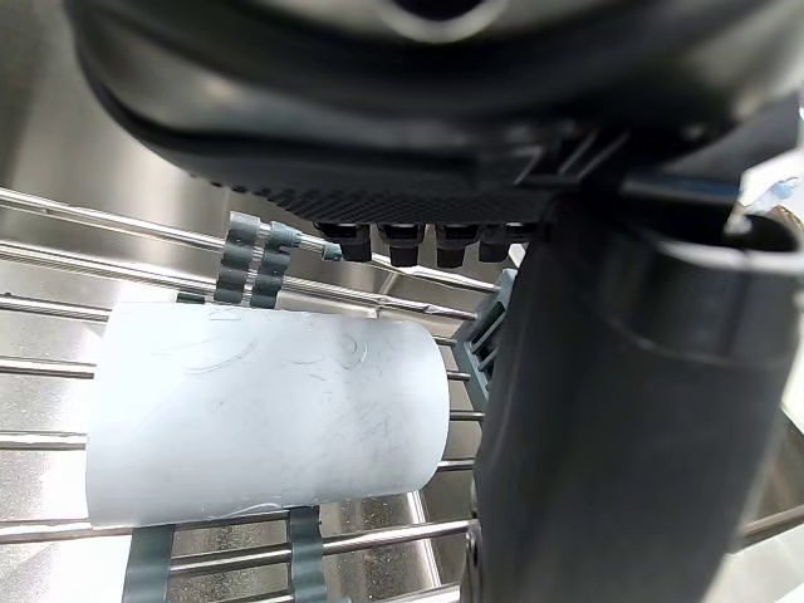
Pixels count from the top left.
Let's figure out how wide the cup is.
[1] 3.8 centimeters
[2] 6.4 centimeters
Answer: [2]
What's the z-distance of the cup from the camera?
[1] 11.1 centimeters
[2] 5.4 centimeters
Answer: [1]
